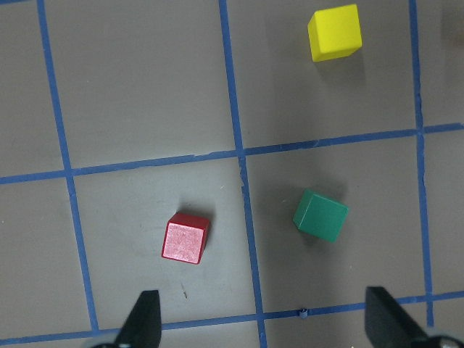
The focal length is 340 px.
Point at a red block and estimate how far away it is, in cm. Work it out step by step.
Pixel: (184, 243)
Opposite edges: (180, 260), (189, 215)
Size in the image = √((189 − 180)² + (260 − 215)²) = 46 px
Physical size ≈ 5.9 cm
Depth = focal length × physical size / size in the image = 340 × 5.9 / 46 = 43.6 cm
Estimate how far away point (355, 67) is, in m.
0.43
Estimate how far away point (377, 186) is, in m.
0.45
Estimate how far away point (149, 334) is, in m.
0.13
